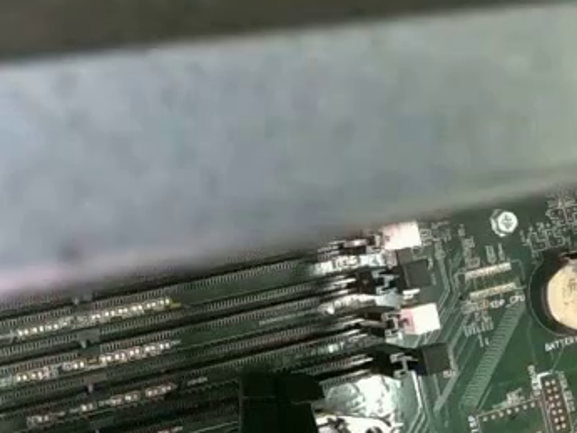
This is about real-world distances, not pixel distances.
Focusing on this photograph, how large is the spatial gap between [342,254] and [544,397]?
0.236 ft

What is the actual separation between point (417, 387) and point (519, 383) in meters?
0.031

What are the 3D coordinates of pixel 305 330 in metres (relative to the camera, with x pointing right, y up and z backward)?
(0.004, -0.029, -0.174)

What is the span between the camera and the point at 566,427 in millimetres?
195

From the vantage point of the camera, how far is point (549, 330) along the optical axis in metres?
0.196

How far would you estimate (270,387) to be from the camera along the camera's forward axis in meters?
0.145

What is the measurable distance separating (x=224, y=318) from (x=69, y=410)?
4.2cm

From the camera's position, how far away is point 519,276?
195 mm

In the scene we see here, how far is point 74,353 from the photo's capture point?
0.157 m

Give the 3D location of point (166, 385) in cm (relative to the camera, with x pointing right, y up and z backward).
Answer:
(-3.0, -4.0, -16.3)

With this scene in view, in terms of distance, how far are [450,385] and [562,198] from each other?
0.064 metres

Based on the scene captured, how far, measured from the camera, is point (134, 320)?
16.2cm

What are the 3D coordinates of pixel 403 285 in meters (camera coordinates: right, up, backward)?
(0.028, -0.016, -0.168)

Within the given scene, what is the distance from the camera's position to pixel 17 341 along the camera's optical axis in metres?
0.153

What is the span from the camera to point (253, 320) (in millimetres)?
170

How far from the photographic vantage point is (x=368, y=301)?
0.175 metres
